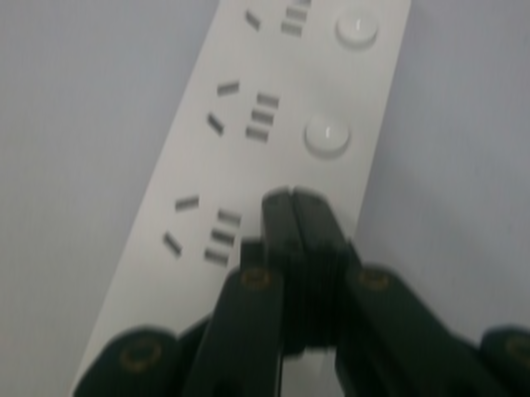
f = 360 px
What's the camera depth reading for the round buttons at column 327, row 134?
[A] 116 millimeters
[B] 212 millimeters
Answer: A
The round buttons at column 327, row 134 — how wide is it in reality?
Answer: 14 millimeters
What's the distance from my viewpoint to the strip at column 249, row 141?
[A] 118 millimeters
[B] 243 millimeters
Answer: A
